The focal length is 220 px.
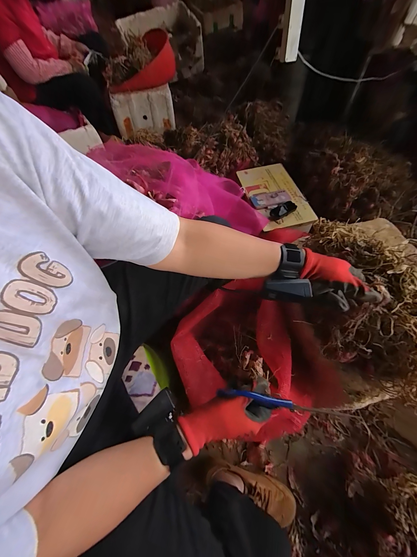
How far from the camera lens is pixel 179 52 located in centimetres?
170.4

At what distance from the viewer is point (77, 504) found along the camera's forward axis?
24.9cm

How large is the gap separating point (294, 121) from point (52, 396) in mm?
1689

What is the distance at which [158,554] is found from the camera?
26.0cm

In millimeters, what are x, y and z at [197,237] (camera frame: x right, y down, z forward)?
(-16, -59, 308)

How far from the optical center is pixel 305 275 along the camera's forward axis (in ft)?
1.13

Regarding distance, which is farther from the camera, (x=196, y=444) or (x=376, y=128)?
(x=376, y=128)

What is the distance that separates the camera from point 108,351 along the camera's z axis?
32.6 centimetres

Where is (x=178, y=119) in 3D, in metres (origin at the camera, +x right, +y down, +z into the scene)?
(-0.285, -1.485, 2.007)

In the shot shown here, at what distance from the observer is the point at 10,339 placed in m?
0.19

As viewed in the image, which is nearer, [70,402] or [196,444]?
[70,402]

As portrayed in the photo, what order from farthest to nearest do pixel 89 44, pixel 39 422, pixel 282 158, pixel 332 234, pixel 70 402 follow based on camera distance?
pixel 89 44
pixel 282 158
pixel 332 234
pixel 70 402
pixel 39 422

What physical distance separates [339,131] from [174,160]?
1.28 meters

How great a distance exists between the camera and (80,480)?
0.27 m

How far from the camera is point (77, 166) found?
20.1cm

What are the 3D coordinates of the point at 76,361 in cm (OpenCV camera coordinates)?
(-16.3, 10.3, 26.6)

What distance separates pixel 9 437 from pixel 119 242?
198 mm

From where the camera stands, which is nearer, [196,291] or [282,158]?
[196,291]

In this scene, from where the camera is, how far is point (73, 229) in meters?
0.22

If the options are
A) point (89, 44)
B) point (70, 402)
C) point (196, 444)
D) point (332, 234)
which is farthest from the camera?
point (89, 44)

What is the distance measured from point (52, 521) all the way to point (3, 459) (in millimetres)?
136

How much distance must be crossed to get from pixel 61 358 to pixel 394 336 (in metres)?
0.53

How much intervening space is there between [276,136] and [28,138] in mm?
1351
